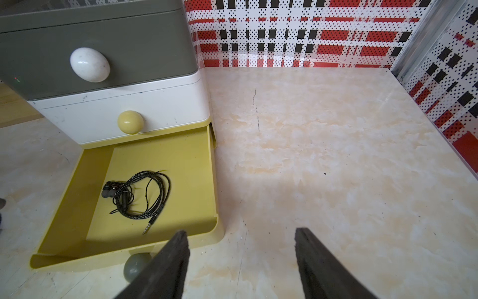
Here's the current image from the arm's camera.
How far to the side of the end effector does the pulled-out mustard plastic bottom tier at (92, 239) lie? Roughly is fine. 21 cm to the left
Am I to the right of the yellow knob at (130, 118), meaning I should slide left? yes
How far should I advance the hand so its fingertips are level with the pulled-out mustard plastic bottom tier at (92, 239)? Roughly is fine. 9 cm
